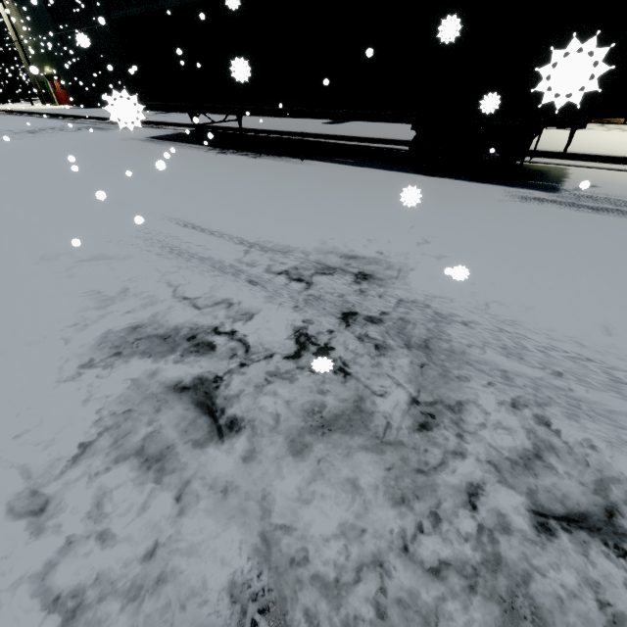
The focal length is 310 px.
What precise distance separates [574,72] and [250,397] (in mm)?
2376

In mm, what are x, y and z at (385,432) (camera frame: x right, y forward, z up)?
(487, 2121, -805)

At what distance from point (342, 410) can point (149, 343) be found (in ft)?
6.14

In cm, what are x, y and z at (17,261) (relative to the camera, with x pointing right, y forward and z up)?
(-407, 430, 72)

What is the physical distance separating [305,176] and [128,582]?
7.89 metres

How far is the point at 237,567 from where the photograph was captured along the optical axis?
155cm

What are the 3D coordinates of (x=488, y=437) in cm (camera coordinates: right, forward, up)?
(117, 210, -83)

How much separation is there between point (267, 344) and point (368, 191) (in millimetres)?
5039

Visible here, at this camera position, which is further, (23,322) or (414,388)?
(23,322)

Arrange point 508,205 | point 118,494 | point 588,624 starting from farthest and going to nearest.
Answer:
point 508,205 → point 118,494 → point 588,624

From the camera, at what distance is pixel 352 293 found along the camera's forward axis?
138 inches

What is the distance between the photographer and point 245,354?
2.76m

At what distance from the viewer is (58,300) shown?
11.4 ft

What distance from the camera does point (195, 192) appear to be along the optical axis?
6.83 metres

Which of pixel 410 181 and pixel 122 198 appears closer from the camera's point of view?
pixel 122 198

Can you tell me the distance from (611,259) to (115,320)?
5986 millimetres

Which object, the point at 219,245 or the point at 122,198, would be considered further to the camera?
the point at 122,198

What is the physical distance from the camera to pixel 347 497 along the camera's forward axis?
1.80 metres

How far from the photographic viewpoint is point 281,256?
4.28 meters

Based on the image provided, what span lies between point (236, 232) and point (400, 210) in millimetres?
2949

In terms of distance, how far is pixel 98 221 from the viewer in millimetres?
5488

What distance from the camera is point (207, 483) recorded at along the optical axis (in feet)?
6.15

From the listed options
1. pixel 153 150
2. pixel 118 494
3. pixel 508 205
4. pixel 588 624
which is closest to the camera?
pixel 588 624
